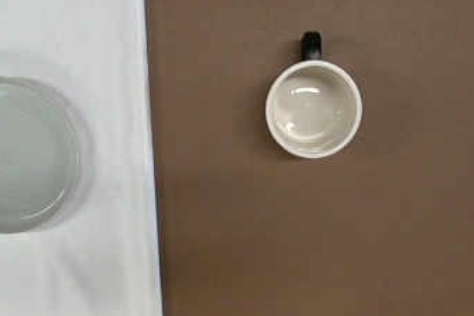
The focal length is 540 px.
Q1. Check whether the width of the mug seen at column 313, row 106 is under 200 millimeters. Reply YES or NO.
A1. YES

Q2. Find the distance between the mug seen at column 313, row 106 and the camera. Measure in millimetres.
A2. 614 millimeters

